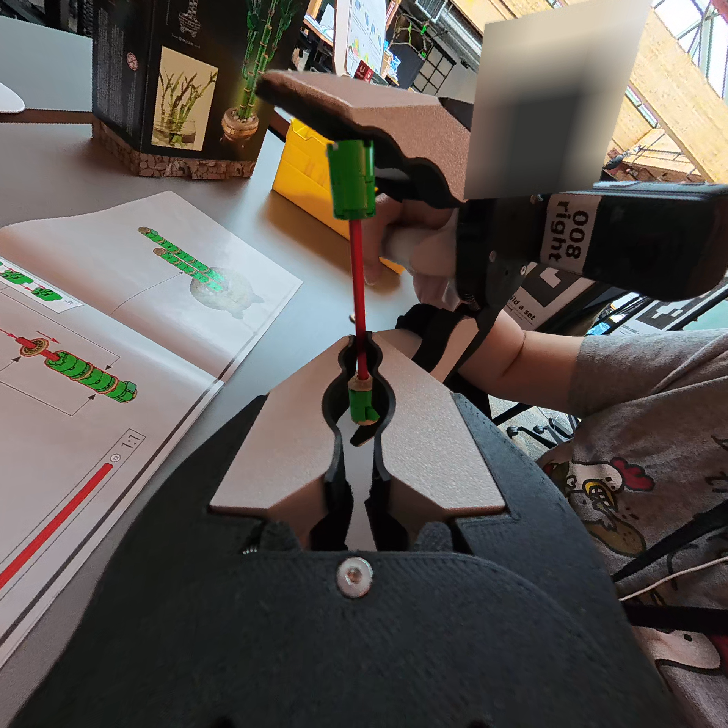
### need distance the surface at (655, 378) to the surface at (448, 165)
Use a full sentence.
The direct distance between the surface at (655, 378) and the surface at (448, 165) works out to 342 mm.

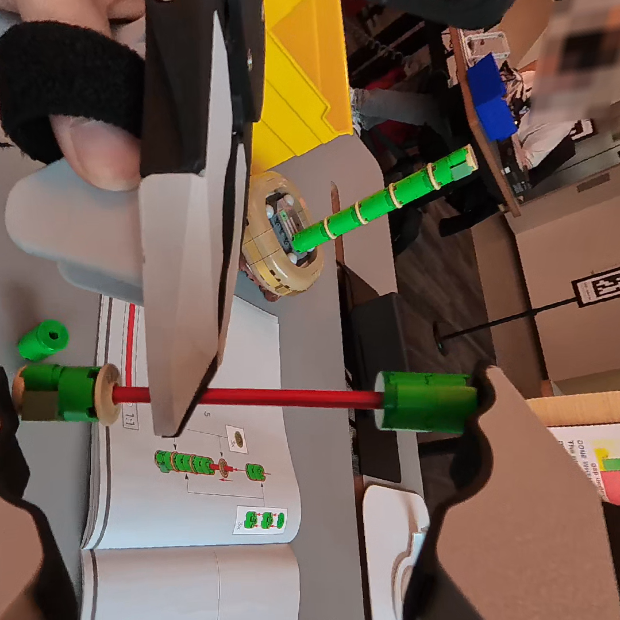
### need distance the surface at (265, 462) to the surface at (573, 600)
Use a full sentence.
The direct distance between the surface at (265, 462) and the surface at (573, 600) works out to 289 mm.

